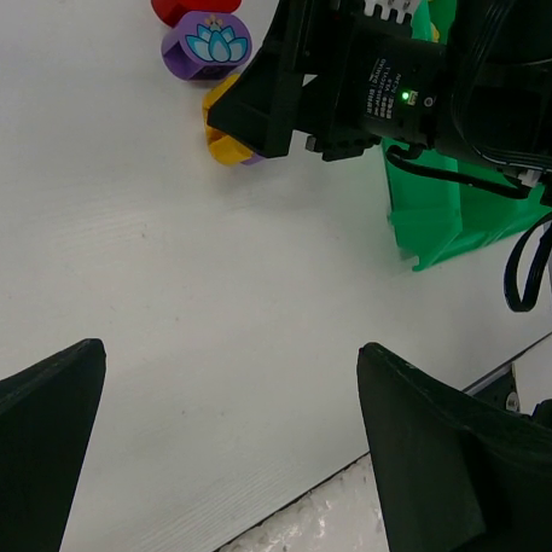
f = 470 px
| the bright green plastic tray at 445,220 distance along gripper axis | 25.0 cm |
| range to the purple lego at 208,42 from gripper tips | 27.7 cm |
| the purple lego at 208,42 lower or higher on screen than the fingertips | higher |
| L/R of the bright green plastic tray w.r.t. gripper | right |
